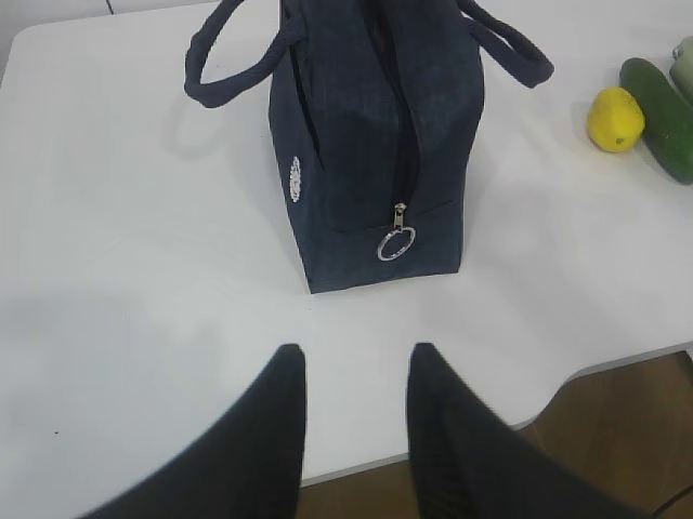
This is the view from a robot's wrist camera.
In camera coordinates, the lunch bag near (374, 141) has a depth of 11.9 inches.
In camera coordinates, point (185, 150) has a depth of 20.0 inches.
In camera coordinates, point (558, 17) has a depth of 24.8 inches.
